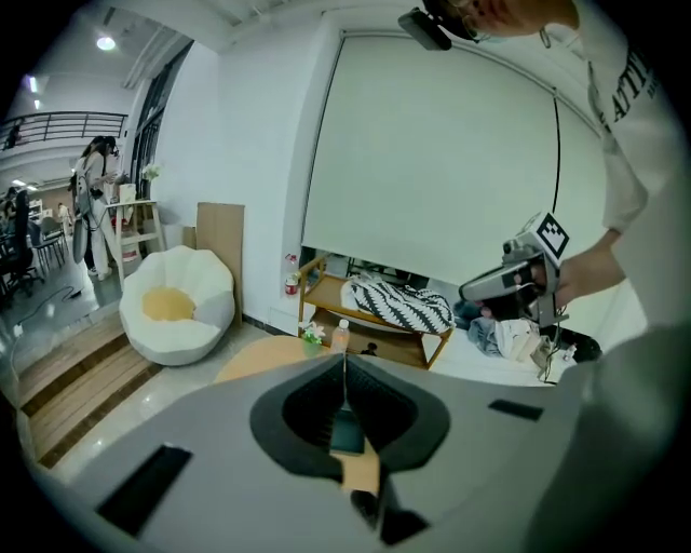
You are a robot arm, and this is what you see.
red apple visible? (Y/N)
N
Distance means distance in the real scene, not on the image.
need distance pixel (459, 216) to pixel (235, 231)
~1.519 m
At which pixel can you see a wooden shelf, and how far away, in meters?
(373, 337), 0.885 m
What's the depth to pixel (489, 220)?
It's roughly 0.806 m from the lens.
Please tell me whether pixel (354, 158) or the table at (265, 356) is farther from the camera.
The more distant is pixel (354, 158).
